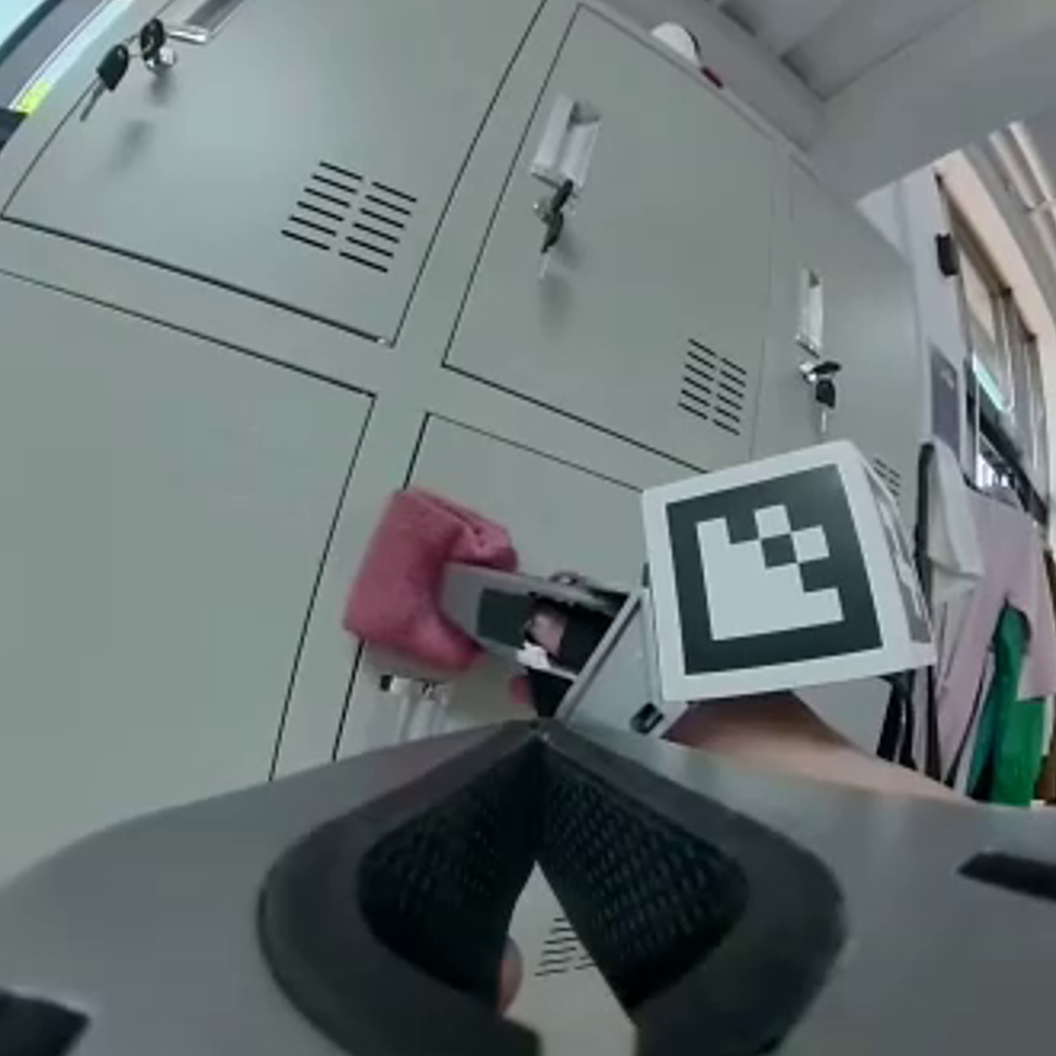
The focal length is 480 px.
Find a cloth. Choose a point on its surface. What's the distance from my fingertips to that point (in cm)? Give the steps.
Where the fingertips would meet: at (554, 715), depth ~ 11.0 cm
Cloth: at (392, 609), depth ~ 21.9 cm
Ahead = object depth - fingertip depth = 21.9 - 11.0 = 10.9 cm
Right of the fingertips ~ -6.9 cm
Down from the fingertips ~ 0.1 cm
Total distance = sqrt(ahead**2 + right**2 + down**2) = sqrt(10.9**2 + (-6.9)**2 + 0.1**2) = 12.9 cm
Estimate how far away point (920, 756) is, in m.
0.848
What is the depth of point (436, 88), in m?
0.284
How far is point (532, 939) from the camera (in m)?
0.273
